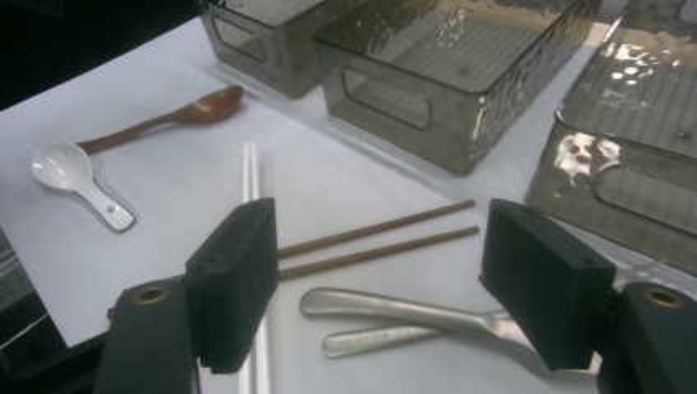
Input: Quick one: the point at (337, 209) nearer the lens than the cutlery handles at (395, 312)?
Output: Nope
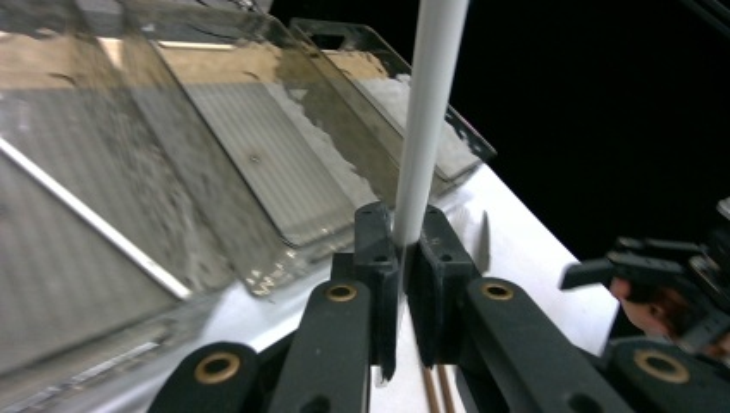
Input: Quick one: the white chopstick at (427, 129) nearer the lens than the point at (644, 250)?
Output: Yep
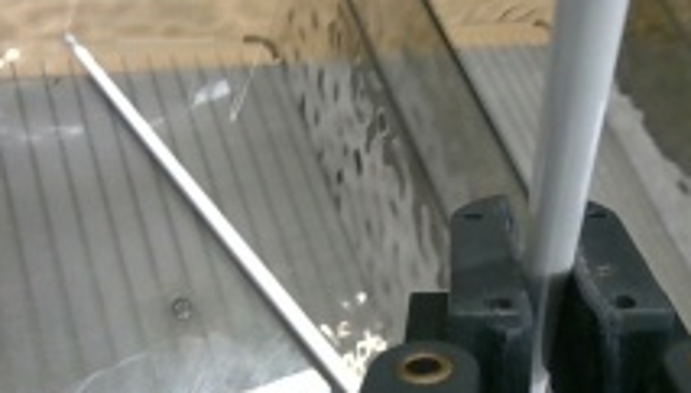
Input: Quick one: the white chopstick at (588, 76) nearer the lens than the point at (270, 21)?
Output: Yep
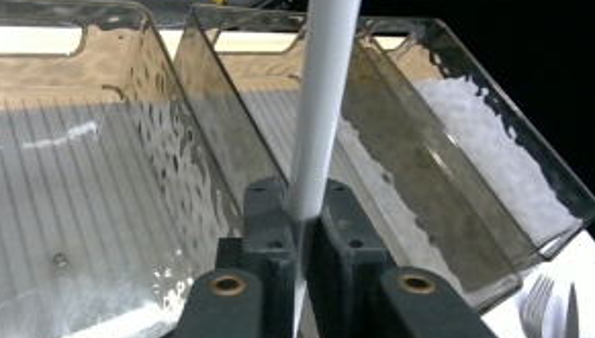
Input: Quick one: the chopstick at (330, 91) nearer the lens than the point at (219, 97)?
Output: Yep
